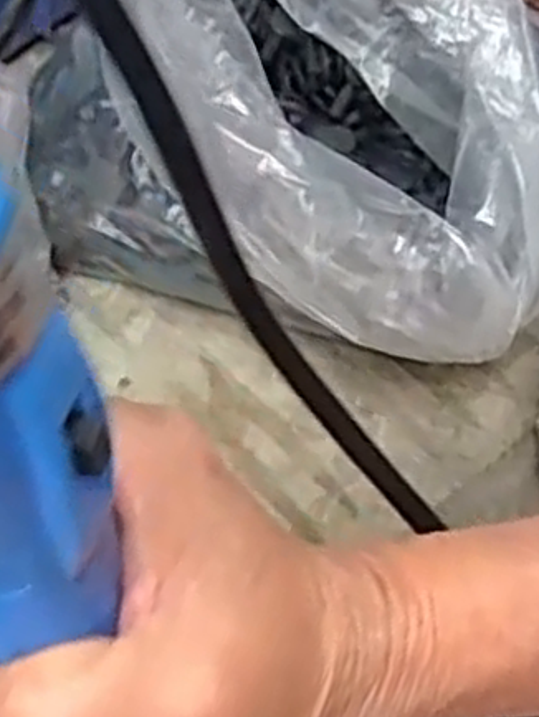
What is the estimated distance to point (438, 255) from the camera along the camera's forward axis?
38.1cm

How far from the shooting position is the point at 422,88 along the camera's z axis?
0.464 metres

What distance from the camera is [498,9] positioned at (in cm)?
41.5

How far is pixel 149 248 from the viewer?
0.428 m

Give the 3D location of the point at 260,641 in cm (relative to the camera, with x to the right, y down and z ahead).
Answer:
(-0.2, 5.0, 20.2)

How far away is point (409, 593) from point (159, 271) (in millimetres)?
223

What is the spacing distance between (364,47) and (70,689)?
1.139 ft

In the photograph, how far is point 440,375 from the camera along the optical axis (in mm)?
417

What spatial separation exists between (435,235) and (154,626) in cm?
21.8

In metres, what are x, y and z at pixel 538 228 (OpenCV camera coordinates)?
(0.096, -0.046, 0.405)

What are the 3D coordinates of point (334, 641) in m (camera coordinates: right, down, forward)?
(0.013, 0.055, 0.220)

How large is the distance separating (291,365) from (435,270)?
152 mm

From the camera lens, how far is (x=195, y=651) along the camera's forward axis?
0.194 meters

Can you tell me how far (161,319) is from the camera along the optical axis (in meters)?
0.440

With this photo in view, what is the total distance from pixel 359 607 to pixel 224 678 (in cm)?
4.1

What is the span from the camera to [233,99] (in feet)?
1.324

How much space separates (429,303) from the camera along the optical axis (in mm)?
388
